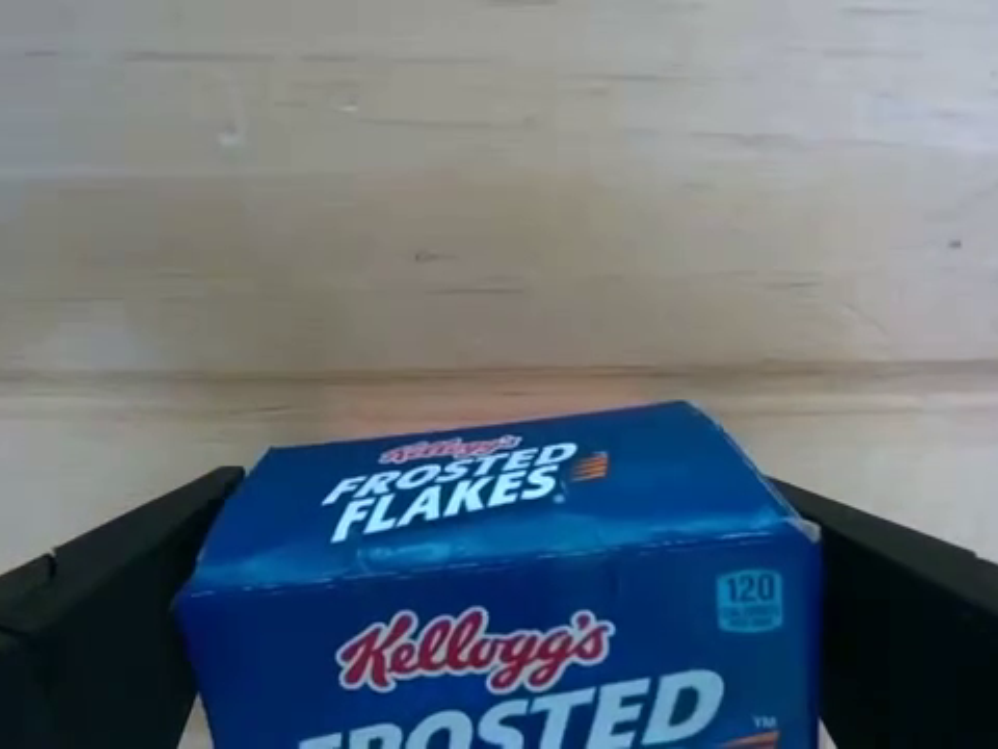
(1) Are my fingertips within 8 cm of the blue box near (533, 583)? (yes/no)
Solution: yes
